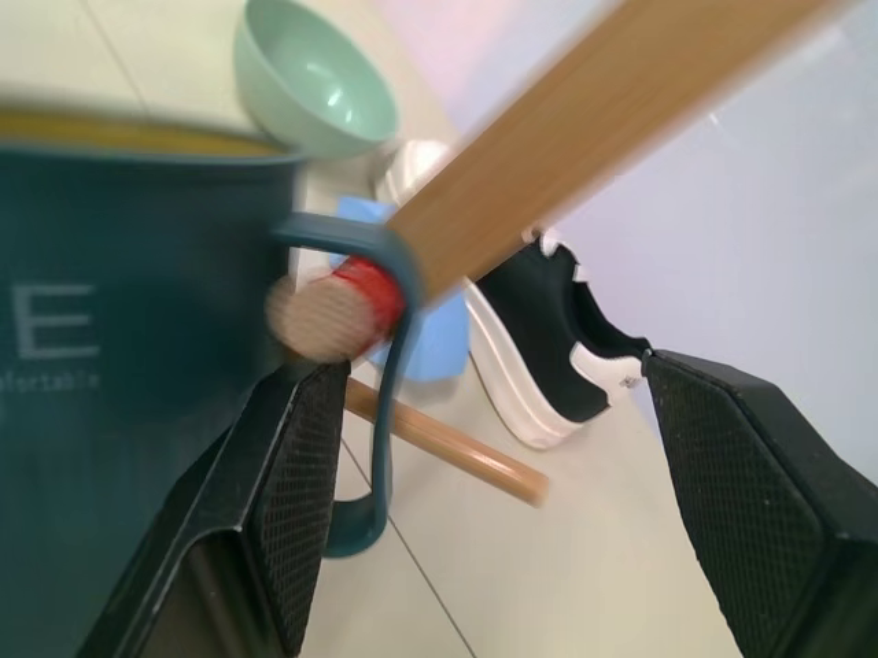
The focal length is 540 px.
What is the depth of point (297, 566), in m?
0.069
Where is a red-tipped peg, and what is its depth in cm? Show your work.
Position in the image: (345, 306)
Opposite edges: (275, 332), (401, 293)
Size in the image = sqrt((401 - 275)^2 + (332 - 293)^2) = 132 px
Real size ≈ 2.2 cm
Distance = focal length * real size / size in the image = 540 * 2.2 / 132 = 9.0 cm
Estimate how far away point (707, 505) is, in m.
0.078
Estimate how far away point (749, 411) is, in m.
0.070
